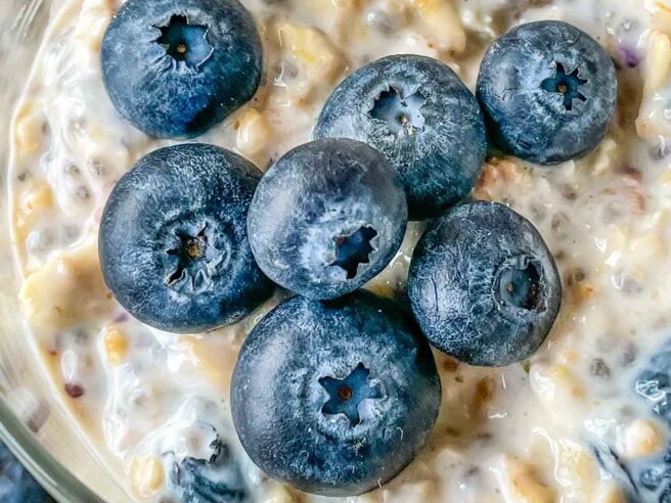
> Camera distance of the blueberry seen at [334, 394] (centimeters)?
15.6 cm
> Would the blueberry seen at [334, 394] go between two walls 4 cm apart? Return a boolean.
True
